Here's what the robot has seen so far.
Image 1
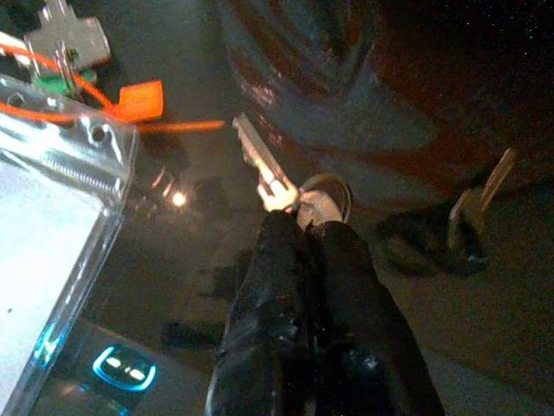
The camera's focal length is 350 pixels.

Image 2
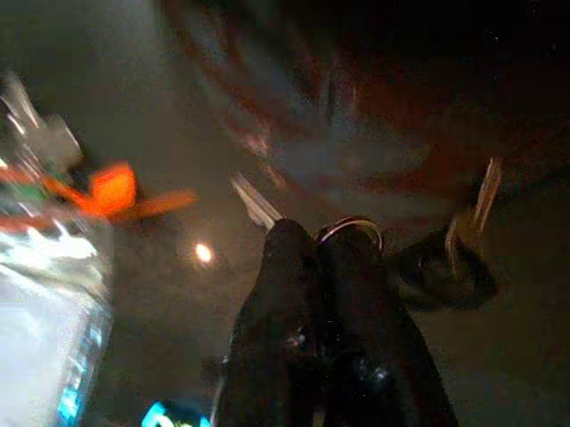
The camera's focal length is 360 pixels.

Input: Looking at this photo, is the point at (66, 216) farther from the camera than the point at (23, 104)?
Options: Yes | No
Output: No
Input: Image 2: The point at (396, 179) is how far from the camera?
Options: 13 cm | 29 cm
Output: 13 cm
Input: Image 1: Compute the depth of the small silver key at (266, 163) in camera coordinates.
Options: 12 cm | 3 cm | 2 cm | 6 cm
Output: 12 cm
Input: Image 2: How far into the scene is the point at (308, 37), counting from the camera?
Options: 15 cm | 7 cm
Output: 15 cm
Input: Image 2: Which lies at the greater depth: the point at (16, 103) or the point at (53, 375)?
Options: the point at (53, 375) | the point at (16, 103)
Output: the point at (16, 103)
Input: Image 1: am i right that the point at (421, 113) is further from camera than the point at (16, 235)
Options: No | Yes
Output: Yes
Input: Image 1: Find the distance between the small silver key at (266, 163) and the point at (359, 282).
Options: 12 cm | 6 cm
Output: 6 cm
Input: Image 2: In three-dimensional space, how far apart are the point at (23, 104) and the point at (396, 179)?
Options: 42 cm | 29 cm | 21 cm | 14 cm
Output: 14 cm
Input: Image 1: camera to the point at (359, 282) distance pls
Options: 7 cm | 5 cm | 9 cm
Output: 7 cm
